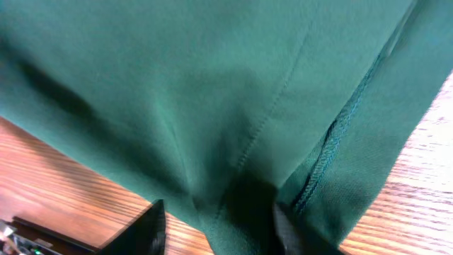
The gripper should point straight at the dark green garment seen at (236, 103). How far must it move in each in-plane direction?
Before approaching the dark green garment, the arm must first move 0.5 cm to the right and 3.9 cm up.
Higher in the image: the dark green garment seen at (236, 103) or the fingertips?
In the image, the dark green garment seen at (236, 103) appears higher than the fingertips.
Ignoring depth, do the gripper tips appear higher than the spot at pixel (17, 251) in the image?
Yes.
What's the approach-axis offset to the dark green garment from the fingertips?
Measured along the approach axis, the fingertips are short of the dark green garment by 2.1 cm.
